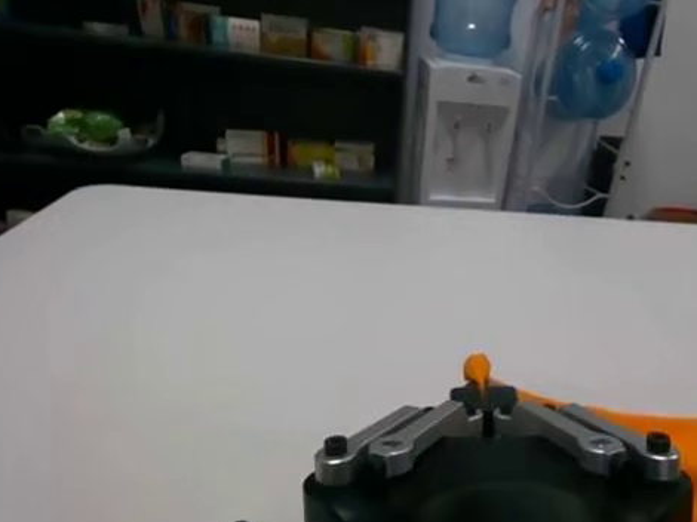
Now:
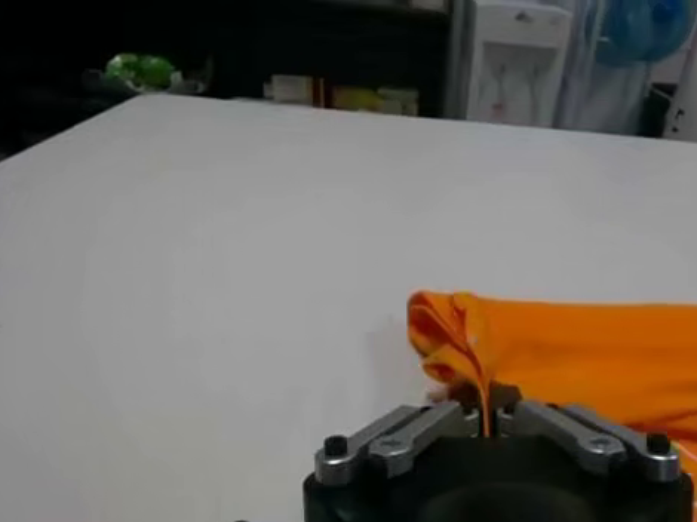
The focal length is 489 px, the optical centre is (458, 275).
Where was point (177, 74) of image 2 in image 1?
[125, 131]
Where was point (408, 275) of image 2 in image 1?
[355, 409]
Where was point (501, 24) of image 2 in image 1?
[454, 85]
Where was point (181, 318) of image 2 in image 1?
[113, 486]
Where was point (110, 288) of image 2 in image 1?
[34, 452]
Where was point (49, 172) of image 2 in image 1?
out of view
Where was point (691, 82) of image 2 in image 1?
[637, 134]
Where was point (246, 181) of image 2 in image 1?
[191, 296]
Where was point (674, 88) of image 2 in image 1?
[620, 141]
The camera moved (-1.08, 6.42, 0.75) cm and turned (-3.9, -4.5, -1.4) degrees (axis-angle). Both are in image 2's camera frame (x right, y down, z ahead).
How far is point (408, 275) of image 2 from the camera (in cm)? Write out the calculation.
Match in image 1: (355, 409)
Lens distortion: small
Without the rotation = (355, 409) rotated by (3.9, 4.5, 1.4) degrees = (393, 370)
Parallax in y = 370 - 275 = 95 px
Pixels from centre = 370 - 275 = 95 px
Depth = (focal length * move down - pixels from centre * move ahead) / parallax = (489 * 6.42 - 95 * 0.75) / 95 = (3139.38 - 71.25) / 95 = 3068.13 / 95 = 32.3 cm
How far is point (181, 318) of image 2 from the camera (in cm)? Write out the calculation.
Match in image 1: (113, 486)
Lens distortion: small
Without the rotation = (113, 486) rotated by (3.9, 4.5, 1.4) degrees = (171, 431)
Parallax in y = 431 - 318 = 113 px
Pixels from centre = 431 - 275 = 156 px
Depth = (focal length * move down - pixels from centre * move ahead) / parallax = (489 * 6.42 - 156 * 0.75) / 113 = (3139.38 - 117) / 113 = 3022.38 / 113 = 26.7 cm
